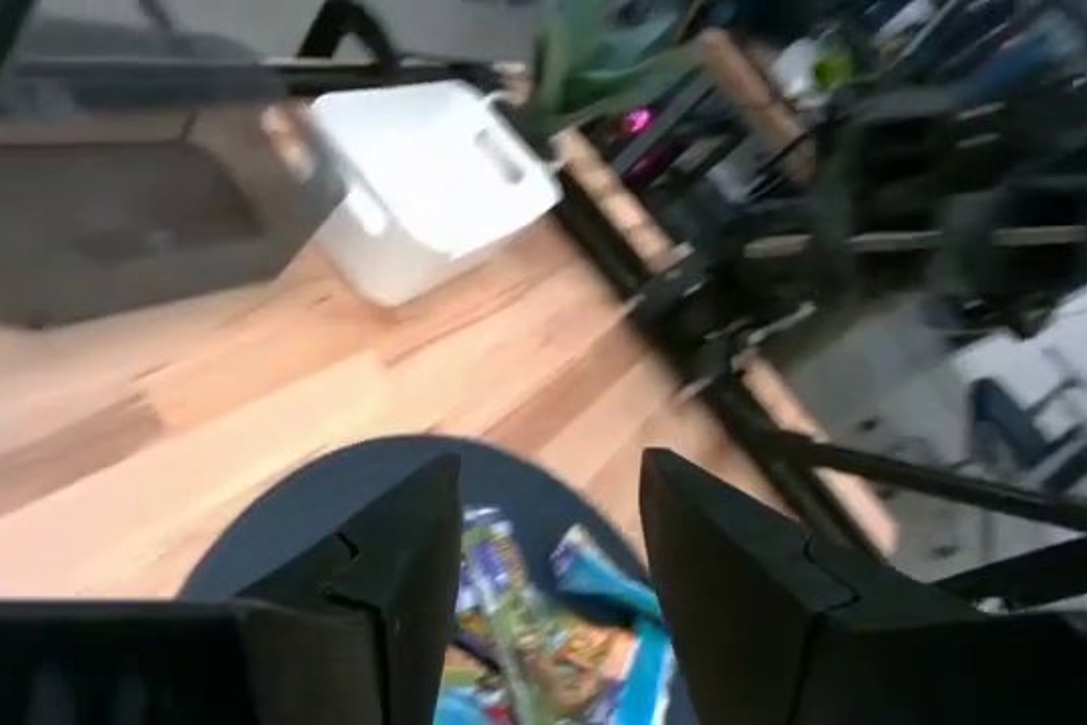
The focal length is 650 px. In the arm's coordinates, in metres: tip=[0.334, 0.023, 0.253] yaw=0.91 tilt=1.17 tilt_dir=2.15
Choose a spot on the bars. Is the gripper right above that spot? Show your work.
Bars: at (554, 635)
Where the gripper would land: below the picture
Gap right in the picture ≈ 0.198 m
Gap up in the picture ≈ 0.076 m
Picture right, in the arm's axes = (cos(yaw), sin(yaw)) = (cos(0.91), sin(0.91)) = (0.614, 0.790)
Picture up, in the arm's axes = (-sin(yaw), cos(yaw)) = (-0.790, 0.614)
Move = gap right × picture right + gap up × picture up = 0.198 × (0.614, 0.790) + 0.076 × (-0.790, 0.614) = (0.062, 0.203) m
New position = tip + move = (0.334, 0.023) + (0.062, 0.203) = (0.396, 0.226) m
Length of the move = √(0.062² + 0.203²) = 0.212 m
Lined up (within 0.02 m)? 0.212 ≥ 0.02, so no
